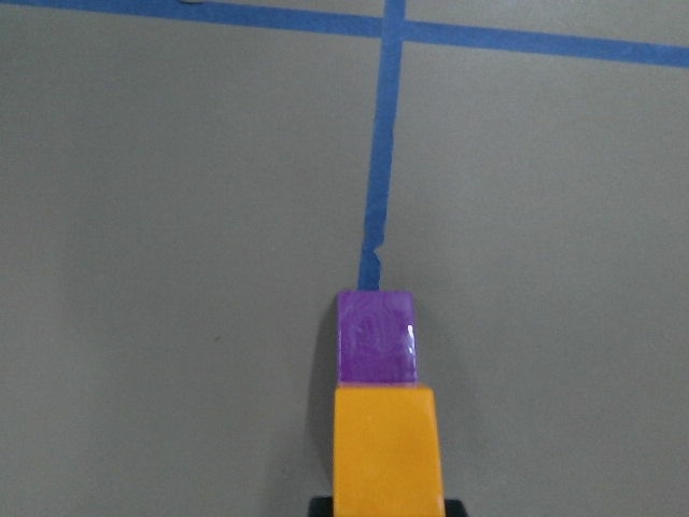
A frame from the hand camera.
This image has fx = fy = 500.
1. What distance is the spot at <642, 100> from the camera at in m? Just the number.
0.230
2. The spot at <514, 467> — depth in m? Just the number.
0.221
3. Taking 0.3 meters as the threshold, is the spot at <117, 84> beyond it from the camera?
no
